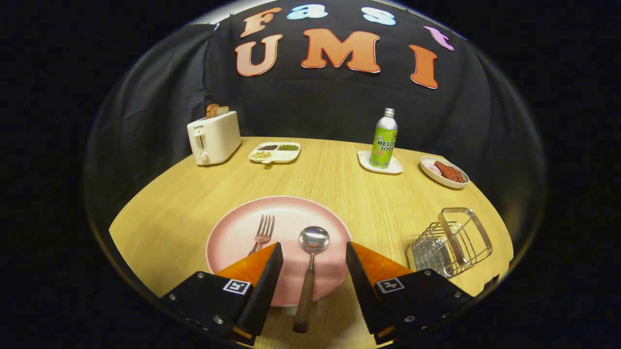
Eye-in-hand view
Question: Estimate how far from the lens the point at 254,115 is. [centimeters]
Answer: 73.2 cm.

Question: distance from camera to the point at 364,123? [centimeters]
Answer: 66.1 cm.

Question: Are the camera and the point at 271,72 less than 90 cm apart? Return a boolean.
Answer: True

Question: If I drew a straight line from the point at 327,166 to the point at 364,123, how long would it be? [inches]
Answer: 15.3 in.

